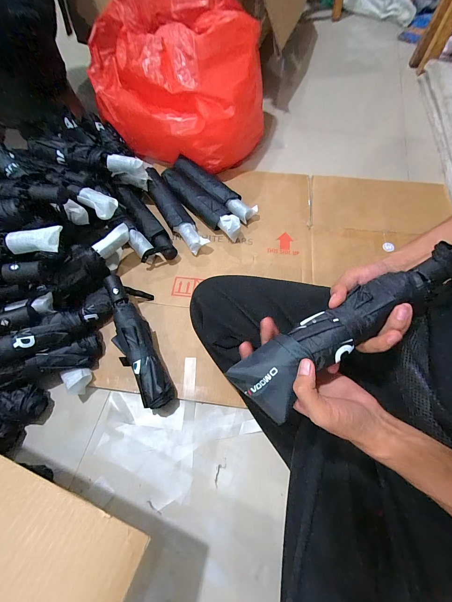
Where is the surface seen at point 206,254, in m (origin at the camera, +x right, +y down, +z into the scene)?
(-0.048, -0.115, 0.646)

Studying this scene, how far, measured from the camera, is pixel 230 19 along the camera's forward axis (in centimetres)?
62.4

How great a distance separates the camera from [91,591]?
0.809ft

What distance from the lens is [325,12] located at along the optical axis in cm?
112.2

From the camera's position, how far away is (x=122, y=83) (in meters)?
0.685

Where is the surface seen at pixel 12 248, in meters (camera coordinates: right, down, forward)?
(-0.375, -0.093, 0.456)

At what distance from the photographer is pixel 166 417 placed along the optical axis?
0.495 metres

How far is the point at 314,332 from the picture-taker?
29.0cm

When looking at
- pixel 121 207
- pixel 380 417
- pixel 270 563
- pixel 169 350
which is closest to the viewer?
pixel 380 417

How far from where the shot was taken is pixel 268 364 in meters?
0.291

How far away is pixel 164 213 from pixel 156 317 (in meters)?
0.284

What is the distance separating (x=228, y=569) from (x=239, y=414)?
0.216 meters

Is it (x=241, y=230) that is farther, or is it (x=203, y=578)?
(x=241, y=230)

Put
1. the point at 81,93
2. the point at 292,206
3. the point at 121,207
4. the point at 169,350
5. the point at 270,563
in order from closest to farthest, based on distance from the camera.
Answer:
the point at 270,563
the point at 169,350
the point at 121,207
the point at 292,206
the point at 81,93

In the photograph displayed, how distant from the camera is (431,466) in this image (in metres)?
0.257

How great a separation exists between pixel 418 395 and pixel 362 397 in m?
0.094

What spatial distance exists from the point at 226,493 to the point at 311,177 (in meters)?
0.780

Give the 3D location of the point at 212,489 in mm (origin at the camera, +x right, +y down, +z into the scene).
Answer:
(-23, 317, 445)

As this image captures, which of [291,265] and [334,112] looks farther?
[334,112]

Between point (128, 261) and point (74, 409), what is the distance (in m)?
0.338

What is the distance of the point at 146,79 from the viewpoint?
0.650 meters

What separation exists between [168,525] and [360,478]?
0.309 m
